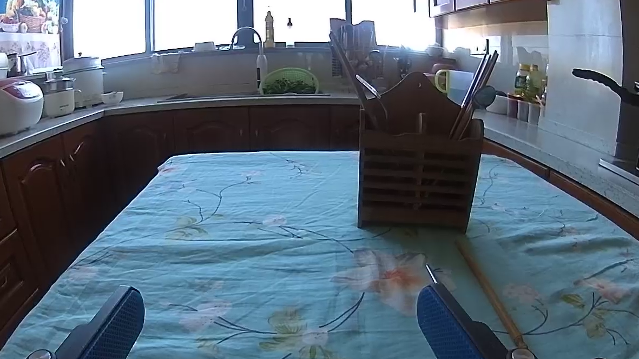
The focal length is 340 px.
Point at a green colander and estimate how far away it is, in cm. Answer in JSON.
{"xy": [290, 81], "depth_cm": 175.3}
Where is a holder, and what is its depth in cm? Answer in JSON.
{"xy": [419, 171], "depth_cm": 37.7}
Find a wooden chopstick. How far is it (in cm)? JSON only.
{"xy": [489, 292], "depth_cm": 26.9}
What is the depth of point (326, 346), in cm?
23.4
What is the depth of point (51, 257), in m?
1.068
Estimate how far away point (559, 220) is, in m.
0.399
